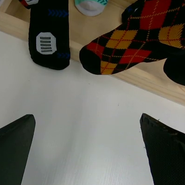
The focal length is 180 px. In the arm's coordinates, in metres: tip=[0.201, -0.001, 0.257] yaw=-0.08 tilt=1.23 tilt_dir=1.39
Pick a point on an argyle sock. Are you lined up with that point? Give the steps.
Argyle sock: at (137, 41)
Where the gripper would land, going straight down: (56, 144)
Gap right in the image: about 0.078 m
Gap up in the image: about 0.114 m
Image right, in the arm's axes = (cos(yaw), sin(yaw)) = (cos(-0.08), sin(-0.08)) = (0.997, -0.080)
Image up, in the arm's axes = (-sin(yaw), cos(yaw)) = (0.080, 0.997)
Move = gap right * image right + gap up * image up = 0.078 * (0.997, -0.080) + 0.114 * (0.080, 0.997) = (0.087, 0.107) m
New position = tip + move = (0.201, -0.001) + (0.087, 0.107) = (0.288, 0.106) m
Length of the move = sqrt(0.087^2 + 0.107^2) = 0.138 m
Lined up (within 0.02 m)? 0.138 >= 0.02, so no
